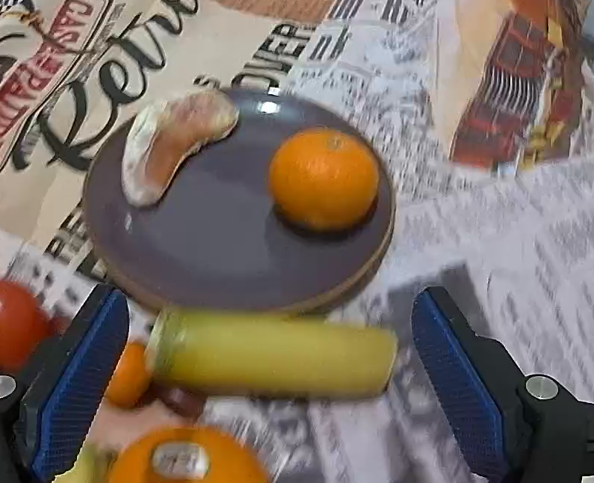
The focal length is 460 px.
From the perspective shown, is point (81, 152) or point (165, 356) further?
point (81, 152)

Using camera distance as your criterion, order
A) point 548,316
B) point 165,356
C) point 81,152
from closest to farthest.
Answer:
point 165,356, point 548,316, point 81,152

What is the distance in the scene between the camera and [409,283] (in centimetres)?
26.2

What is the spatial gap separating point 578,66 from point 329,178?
38.1 cm

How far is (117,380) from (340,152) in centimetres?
17.0

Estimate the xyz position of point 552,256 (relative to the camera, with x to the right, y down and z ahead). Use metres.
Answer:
(0.167, 0.014, 0.270)

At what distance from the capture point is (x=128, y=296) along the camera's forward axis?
0.25m

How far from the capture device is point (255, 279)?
258mm

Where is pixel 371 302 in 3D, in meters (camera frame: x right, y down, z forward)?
(0.042, 0.035, 0.257)

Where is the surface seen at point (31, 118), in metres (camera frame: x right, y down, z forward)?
(-0.222, -0.098, 0.332)

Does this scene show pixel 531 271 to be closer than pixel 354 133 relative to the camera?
Yes

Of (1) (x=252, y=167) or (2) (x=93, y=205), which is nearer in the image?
(2) (x=93, y=205)

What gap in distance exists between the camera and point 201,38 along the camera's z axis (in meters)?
0.42

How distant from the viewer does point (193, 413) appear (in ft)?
0.69

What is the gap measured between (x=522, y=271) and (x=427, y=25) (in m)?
0.28

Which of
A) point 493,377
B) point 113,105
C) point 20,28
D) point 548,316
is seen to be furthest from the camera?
point 20,28

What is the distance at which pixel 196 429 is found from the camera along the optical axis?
0.17m

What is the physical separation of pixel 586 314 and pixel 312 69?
299mm

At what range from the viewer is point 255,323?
208mm

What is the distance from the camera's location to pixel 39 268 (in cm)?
25.3

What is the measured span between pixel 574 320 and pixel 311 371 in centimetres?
17.0

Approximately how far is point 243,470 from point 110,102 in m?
0.31

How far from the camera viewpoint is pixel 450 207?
0.969ft
